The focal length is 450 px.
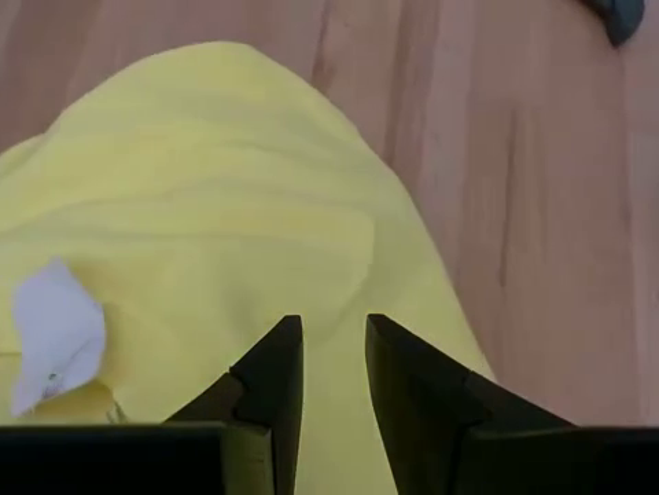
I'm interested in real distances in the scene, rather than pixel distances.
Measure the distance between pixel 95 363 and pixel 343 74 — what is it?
0.214 metres

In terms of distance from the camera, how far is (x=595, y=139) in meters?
0.273

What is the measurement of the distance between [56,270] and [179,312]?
46 mm

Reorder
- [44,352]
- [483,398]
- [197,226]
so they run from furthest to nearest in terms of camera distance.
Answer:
[197,226]
[44,352]
[483,398]

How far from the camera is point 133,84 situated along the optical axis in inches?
7.35

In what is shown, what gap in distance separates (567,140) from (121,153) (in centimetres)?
24.3

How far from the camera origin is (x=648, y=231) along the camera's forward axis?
25.8 cm

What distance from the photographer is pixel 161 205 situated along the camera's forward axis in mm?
156

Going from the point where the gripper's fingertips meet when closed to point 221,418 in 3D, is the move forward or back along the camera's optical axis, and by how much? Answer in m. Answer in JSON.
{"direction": "back", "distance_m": 0.051}

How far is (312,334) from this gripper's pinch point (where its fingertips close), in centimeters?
4.1

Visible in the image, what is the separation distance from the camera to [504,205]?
0.830 feet

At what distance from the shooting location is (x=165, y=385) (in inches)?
4.87

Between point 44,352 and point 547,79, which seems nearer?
point 44,352

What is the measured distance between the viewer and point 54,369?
0.404ft

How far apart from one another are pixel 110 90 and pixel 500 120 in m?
0.212

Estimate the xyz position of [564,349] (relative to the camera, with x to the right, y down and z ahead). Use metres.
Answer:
(0.117, 0.051, 0.232)

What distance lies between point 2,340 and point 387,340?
0.437ft

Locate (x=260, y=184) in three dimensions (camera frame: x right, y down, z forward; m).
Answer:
(-0.027, -0.024, 0.167)

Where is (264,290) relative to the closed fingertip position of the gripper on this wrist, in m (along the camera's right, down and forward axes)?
(-0.021, -0.006, 0.033)

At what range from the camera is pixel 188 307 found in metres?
0.133

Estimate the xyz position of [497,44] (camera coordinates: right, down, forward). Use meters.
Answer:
(0.104, -0.126, 0.287)

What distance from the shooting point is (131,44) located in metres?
0.259

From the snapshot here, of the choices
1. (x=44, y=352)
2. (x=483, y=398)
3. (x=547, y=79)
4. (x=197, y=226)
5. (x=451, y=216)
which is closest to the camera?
(x=483, y=398)

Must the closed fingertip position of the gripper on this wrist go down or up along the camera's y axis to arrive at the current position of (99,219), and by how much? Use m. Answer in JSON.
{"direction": "up", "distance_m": 0.030}

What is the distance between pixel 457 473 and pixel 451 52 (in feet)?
0.894

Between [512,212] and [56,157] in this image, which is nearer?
[56,157]
